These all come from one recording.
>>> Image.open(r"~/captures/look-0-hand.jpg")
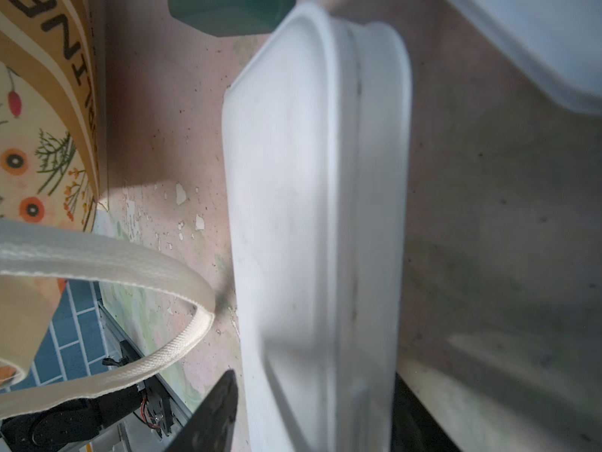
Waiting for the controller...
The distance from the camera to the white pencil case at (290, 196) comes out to 72 mm.
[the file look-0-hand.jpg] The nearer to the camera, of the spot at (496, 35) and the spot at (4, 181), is the spot at (496, 35).
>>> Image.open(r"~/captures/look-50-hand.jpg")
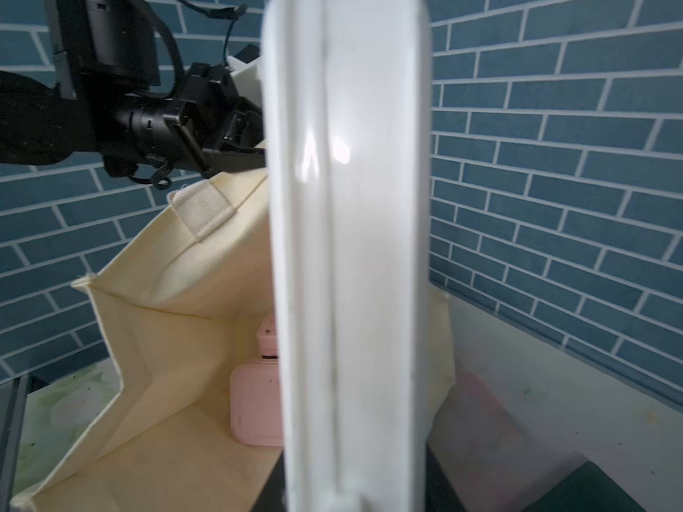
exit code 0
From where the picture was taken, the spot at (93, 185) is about 482 mm away.
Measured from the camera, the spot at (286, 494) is 62 mm away.
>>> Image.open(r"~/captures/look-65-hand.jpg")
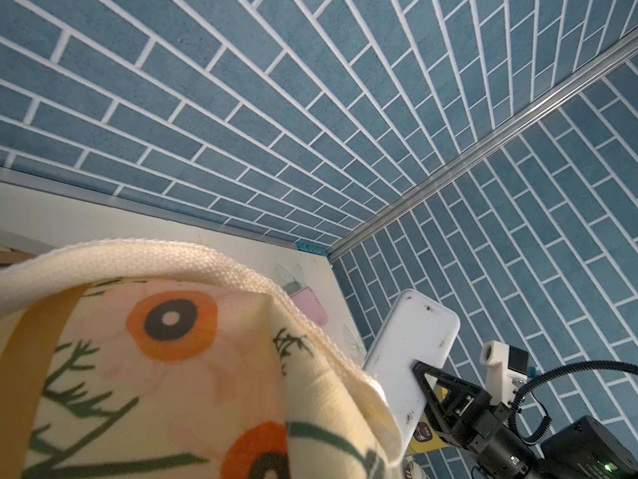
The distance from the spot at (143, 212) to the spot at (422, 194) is 665 mm.
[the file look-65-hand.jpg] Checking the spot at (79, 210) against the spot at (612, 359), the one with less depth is the spot at (79, 210).
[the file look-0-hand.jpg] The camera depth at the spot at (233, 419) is 87 mm.
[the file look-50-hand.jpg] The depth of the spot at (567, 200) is 432 mm.
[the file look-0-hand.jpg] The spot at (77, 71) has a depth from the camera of 189 mm.
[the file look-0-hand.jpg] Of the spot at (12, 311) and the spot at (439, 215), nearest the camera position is the spot at (439, 215).
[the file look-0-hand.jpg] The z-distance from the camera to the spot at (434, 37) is 80 mm.
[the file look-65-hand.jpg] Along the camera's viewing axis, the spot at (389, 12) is 432 mm out.
